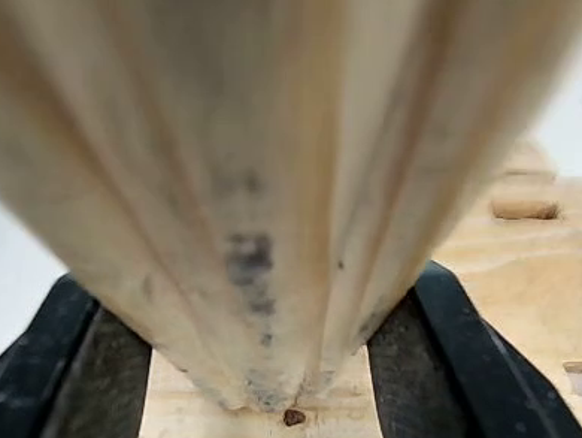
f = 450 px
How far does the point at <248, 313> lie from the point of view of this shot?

Measured from the camera, the point at <248, 313> is 68 millimetres away.

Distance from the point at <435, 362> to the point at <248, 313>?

The actual distance between the point at <248, 313> and the point at <435, 362> is close to 27 millimetres.

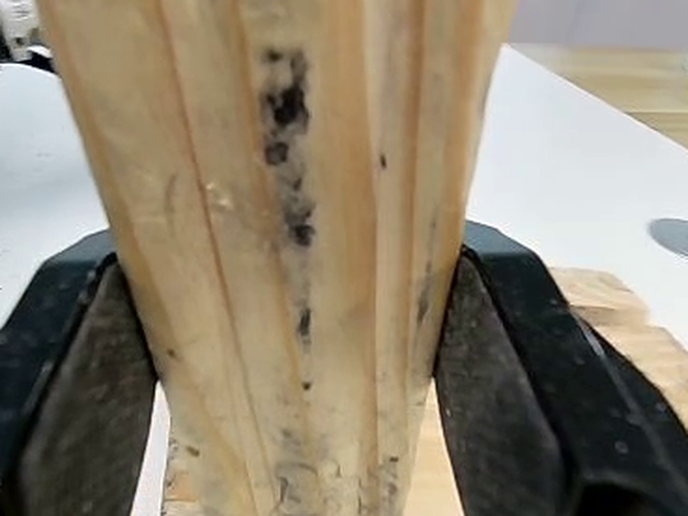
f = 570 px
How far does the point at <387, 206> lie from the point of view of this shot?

Measured from the camera, the point at <387, 206> is 65 millimetres away.

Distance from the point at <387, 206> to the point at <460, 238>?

The actual distance between the point at <460, 238> and the point at <387, 206> is close to 14 millimetres.

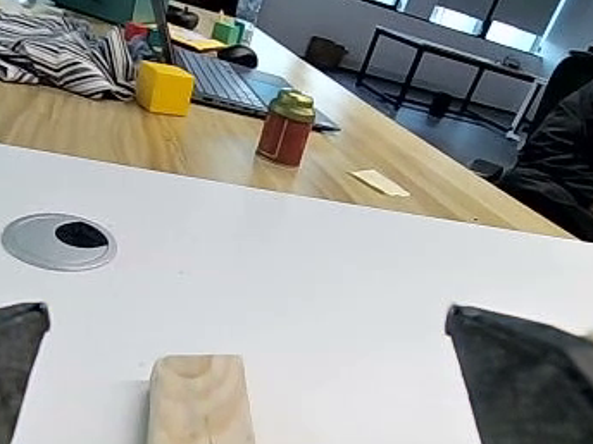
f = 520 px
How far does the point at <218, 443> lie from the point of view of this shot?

Measured from the camera, the point at <218, 443> is 164 millimetres away.

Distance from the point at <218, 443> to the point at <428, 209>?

The actual distance between the point at <428, 209> and the point at <218, 443> is close to 456 millimetres.

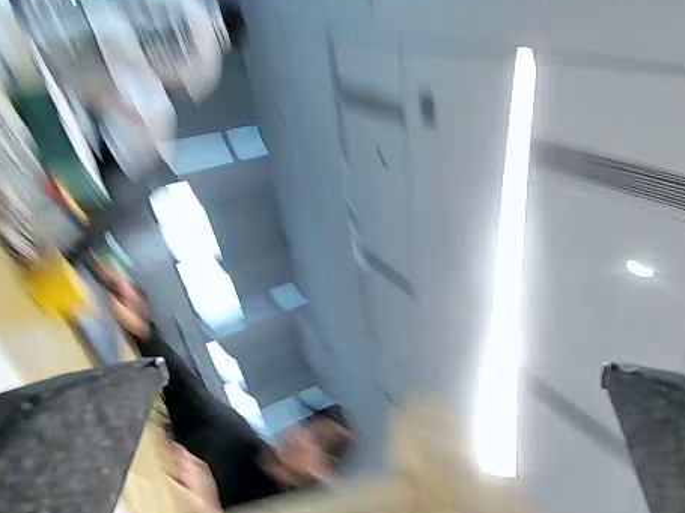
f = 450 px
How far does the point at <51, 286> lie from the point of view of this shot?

Measured from the camera, the point at <51, 286> is 583 millimetres away.

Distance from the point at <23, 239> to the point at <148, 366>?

The actual distance between the point at <148, 366> and the point at <23, 239> is close to 568 millimetres.

